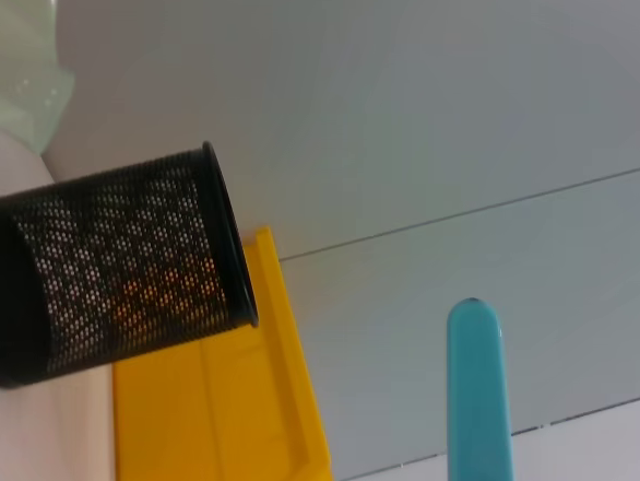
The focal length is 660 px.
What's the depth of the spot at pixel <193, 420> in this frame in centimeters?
39.5 centimeters
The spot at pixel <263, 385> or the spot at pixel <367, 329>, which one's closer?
The spot at pixel <263, 385>
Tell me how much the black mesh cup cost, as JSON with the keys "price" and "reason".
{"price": null, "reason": "The photo doesn't show what the cup cost."}
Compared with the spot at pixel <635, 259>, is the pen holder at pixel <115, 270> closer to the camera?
Yes
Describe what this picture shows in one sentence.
A tilted view shows a black mesh cup beside a yellow plastic object, with a grey panelled surface behind them and a rounded teal strip at the bottom edge.
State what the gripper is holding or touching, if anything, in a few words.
Nothing that can be seen.
